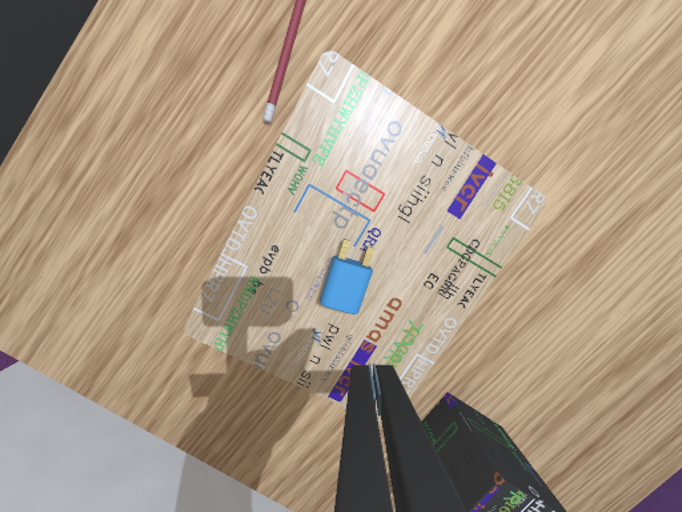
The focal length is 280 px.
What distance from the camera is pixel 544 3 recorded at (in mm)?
222

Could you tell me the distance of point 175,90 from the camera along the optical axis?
22.0cm

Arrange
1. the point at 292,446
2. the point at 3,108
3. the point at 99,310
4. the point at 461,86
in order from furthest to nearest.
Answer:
1. the point at 3,108
2. the point at 292,446
3. the point at 99,310
4. the point at 461,86

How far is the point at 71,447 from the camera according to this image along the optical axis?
1.424 ft

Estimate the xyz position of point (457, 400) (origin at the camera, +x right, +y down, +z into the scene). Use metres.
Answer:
(0.123, 0.152, 0.293)

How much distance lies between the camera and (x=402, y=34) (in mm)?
221

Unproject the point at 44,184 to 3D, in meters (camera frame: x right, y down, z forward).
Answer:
(-0.244, -0.059, 0.229)

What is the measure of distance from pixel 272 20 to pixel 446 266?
9.81 inches

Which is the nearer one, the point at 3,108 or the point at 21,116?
the point at 3,108

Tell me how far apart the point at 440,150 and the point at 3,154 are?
68.7 cm

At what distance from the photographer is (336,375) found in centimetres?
28.4

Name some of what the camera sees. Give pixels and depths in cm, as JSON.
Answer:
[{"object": "pen", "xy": [284, 60], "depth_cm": 21.4}, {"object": "box", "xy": [485, 462], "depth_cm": 22.3}, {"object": "plug", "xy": [346, 282], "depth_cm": 23.6}]

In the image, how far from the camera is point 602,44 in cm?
23.2

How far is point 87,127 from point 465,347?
0.39m

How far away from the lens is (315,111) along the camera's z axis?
22.8cm

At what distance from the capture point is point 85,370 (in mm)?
268

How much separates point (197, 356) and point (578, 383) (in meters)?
0.40

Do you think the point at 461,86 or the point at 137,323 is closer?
the point at 461,86
